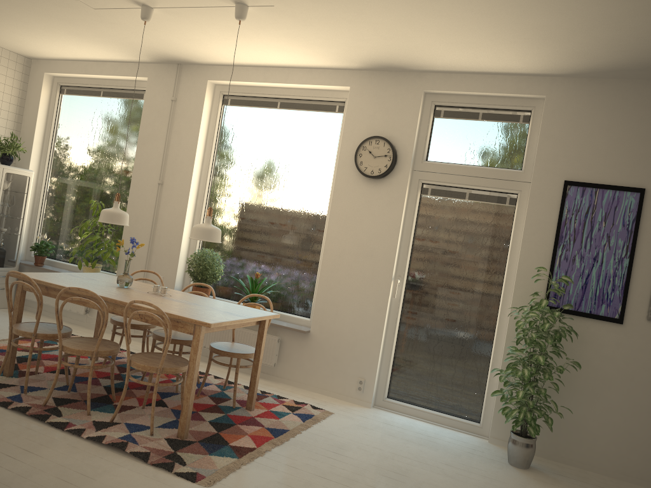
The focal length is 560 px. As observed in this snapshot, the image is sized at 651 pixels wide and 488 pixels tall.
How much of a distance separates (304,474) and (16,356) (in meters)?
2.78

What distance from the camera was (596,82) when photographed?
4.26 m

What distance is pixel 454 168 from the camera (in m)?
4.73

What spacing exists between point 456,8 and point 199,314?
250 centimetres

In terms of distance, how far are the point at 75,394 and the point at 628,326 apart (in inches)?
157

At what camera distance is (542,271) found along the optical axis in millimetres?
4335

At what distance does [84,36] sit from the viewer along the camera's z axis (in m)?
5.37

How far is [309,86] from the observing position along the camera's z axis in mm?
5286

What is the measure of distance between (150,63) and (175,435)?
4057 millimetres

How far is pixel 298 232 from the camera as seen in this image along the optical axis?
5.37 meters

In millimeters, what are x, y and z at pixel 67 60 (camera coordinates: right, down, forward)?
(-2962, -2054, 6461)

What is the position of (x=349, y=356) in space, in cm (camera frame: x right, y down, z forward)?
(21, 101, 492)

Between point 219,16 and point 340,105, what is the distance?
4.79 ft

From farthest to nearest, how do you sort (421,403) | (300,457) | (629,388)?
(421,403), (629,388), (300,457)

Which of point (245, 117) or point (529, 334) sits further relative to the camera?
point (245, 117)

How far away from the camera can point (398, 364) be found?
4859 millimetres

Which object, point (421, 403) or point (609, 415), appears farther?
point (421, 403)

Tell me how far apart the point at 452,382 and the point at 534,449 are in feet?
2.88

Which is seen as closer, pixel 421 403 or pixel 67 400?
pixel 67 400

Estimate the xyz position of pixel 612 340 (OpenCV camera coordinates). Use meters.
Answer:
(2.10, 0.73, 4.12)

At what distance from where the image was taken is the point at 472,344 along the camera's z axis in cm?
462

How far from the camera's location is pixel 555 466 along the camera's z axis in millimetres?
4111

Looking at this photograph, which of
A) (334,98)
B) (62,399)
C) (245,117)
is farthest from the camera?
(245,117)
